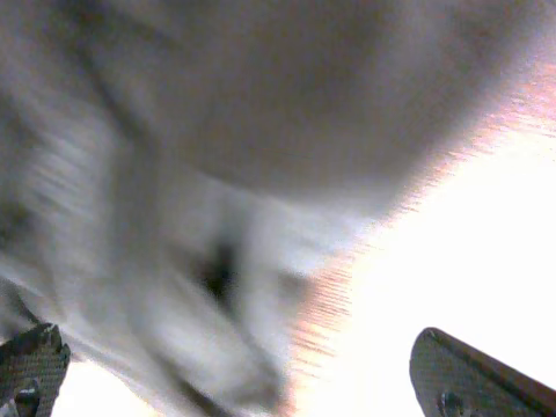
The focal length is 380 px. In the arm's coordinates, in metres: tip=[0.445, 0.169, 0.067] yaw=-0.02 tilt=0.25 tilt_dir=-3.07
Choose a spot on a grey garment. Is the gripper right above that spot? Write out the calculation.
Grey garment: pixel (139, 152)
Spot straight below the gripper: (281, 218)
Offset right in the picture ≈ -0.063 m
Offset up in the picture ≈ 0.023 m
Picture right, in the arm's axes = (cos(yaw), sin(yaw)) = (cos(-0.02), sin(-0.02)) = (1.000, -0.020)
Picture up, in the arm's axes = (-sin(yaw), cos(yaw)) = (0.020, 1.000)
Move = offset right × picture right + offset up × picture up = -0.063 × (1.000, -0.020) + 0.023 × (0.020, 1.000) = (-0.063, 0.024) m
Target = tip + move = (0.445, 0.169) + (-0.063, 0.024) = (0.382, 0.193) m
Distance to move = √((-0.063)² + 0.024²) = 0.067 m
Lined up (within 0.02 m)? 0.067 ≥ 0.02, so no
